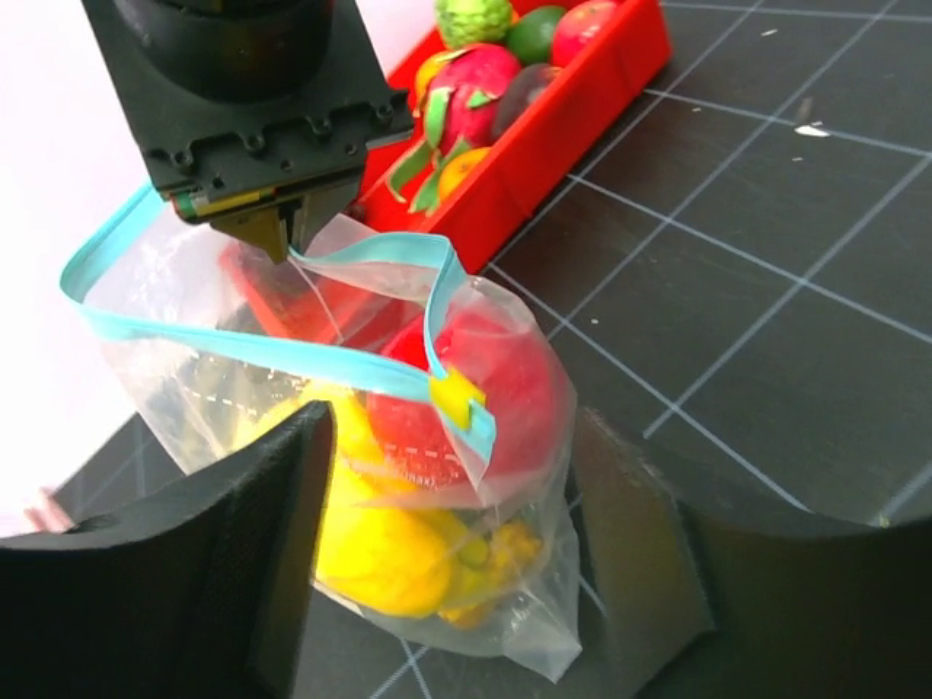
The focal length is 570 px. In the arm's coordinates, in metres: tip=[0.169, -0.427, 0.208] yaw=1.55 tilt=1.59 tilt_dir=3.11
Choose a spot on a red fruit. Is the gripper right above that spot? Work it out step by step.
Red fruit: pixel (577, 28)
Going straight down, the gripper lands at: (664, 615)
Error right in the picture ~ 0.059 m (measured parallel to the ground, though from here the point appears left of the landing spot)
Error up in the picture ~ 0.433 m
Picture right, in the arm's axes = (cos(yaw), sin(yaw)) = (cos(1.55), sin(1.55)) = (0.021, 1.000)
Picture up, in the arm's axes = (-sin(yaw), cos(yaw)) = (-1.000, 0.021)
Move = error right * picture right + error up * picture up = 0.059 * (0.021, 1.000) + 0.433 * (-1.000, 0.021) = (-0.432, 0.068) m
New position = tip + move = (0.169, -0.427) + (-0.432, 0.068) = (-0.263, -0.359) m
Length of the move = sqrt((-0.432)**2 + 0.068**2) = 0.437 m
Lined up (within 0.02 m)? 0.437 >= 0.02, so no
